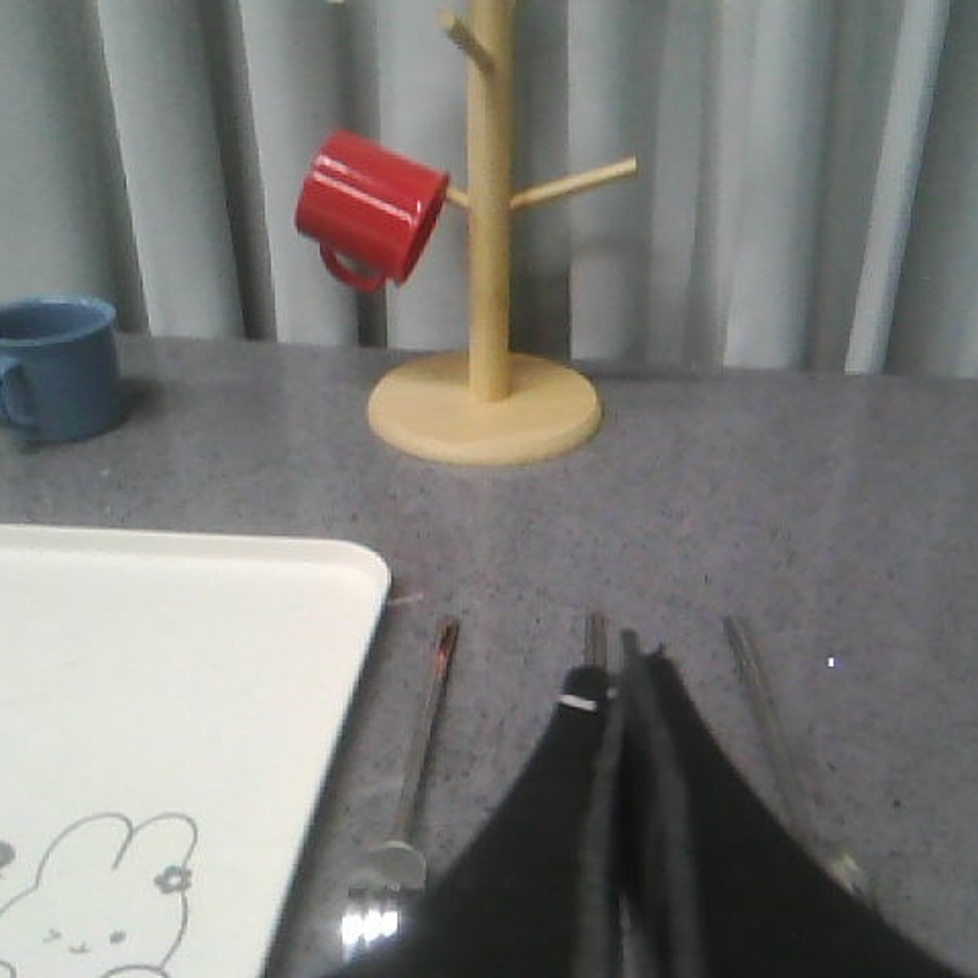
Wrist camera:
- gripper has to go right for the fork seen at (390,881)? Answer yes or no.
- No
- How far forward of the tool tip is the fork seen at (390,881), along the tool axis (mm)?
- 171 millimetres
